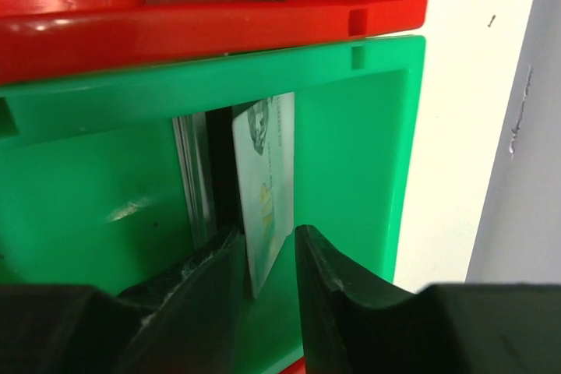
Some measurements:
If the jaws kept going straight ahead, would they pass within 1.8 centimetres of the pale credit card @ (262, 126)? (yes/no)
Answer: No
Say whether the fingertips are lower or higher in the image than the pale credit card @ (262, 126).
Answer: Lower
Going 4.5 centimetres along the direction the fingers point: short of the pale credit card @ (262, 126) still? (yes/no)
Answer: No
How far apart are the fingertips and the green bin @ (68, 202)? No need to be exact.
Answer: About 8 centimetres
